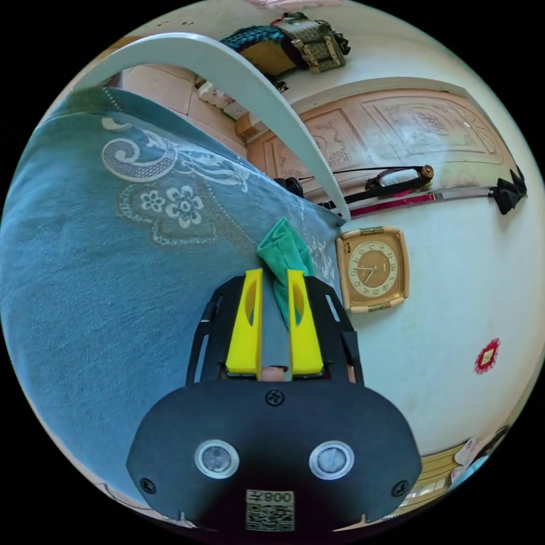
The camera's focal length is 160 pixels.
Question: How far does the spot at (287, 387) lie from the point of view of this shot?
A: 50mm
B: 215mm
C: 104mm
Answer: A

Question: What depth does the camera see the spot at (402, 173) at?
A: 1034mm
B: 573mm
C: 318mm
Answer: B

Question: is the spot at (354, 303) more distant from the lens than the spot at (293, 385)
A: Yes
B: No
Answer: A

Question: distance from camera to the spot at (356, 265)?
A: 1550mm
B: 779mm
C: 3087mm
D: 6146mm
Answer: B

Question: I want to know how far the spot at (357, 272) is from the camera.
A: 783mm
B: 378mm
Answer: A

